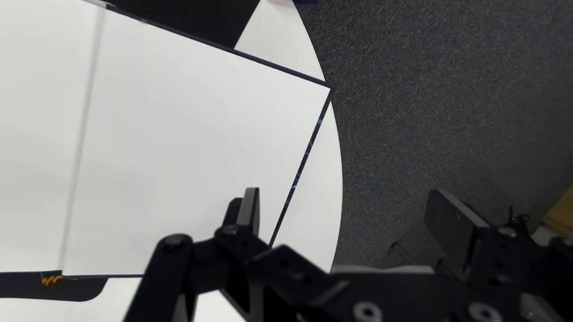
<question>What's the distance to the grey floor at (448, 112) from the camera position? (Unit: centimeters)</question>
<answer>160.4 centimeters</answer>
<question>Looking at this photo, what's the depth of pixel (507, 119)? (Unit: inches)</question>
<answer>73.6 inches</answer>
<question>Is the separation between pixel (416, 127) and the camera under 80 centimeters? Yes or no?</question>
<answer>no</answer>
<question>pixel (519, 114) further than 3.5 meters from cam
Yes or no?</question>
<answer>no</answer>
